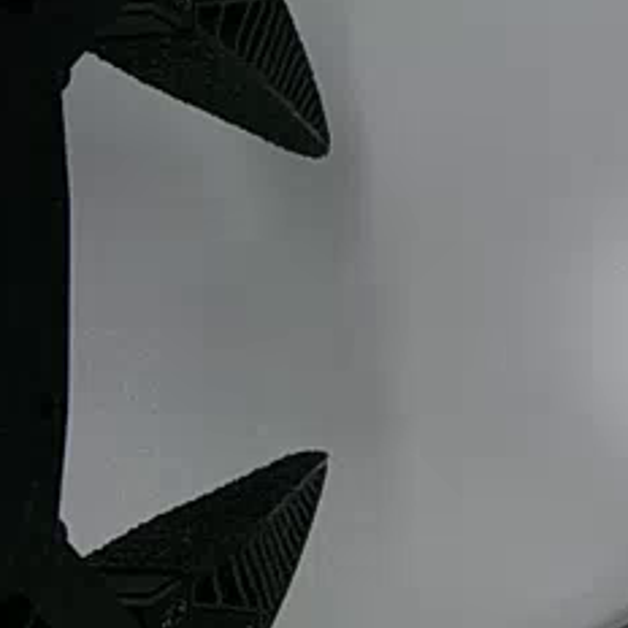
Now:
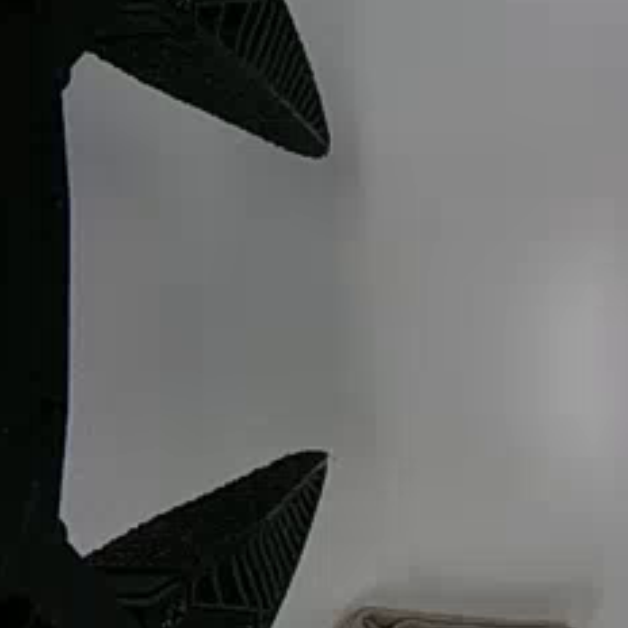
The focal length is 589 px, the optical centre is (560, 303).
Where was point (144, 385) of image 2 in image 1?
[248, 254]
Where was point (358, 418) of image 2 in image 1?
[453, 305]
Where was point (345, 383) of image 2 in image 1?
[440, 265]
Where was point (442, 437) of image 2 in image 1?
[535, 332]
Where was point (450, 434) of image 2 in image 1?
[543, 330]
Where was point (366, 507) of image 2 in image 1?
[462, 404]
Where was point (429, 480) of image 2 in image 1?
[522, 380]
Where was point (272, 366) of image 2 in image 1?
[369, 242]
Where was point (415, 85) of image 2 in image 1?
out of view
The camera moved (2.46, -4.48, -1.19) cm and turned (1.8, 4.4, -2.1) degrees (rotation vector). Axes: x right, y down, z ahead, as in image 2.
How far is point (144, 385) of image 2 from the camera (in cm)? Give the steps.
Same point in image 1: (248, 254)
Lens distortion: small
Corrected for the turn = (248, 254) rotated by (-1.8, -4.4, 2.1) degrees = (190, 258)
Shift in y = 258 - 385 = -127 px
Pixels from centre = 258 - 303 = -45 px
Depth = (focal length × move down - pixels from centre × move ahead) / shift = (589 × (-4.48) - (-45) × (-1.19)) / (-127) = (-2638.72 - 53.55) / (-127) = -2692.27 / (-127) = 21.2 cm
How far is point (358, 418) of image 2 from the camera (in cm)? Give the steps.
Same point in image 1: (453, 305)
Lens distortion: small
Corrected for the turn = (453, 305) rotated by (-1.8, -4.4, 2.1) degrees = (405, 319)
Shift in y = 319 - 418 = -99 px
Pixels from centre = 319 - 303 = 16 px
Depth = (focal length × move down - pixels from centre × move ahead) / shift = (589 × (-4.48) - 16 × (-1.19)) / (-99) = (-2638.72 - (-19.04)) / (-99) = -2619.68 / (-99) = 26.5 cm
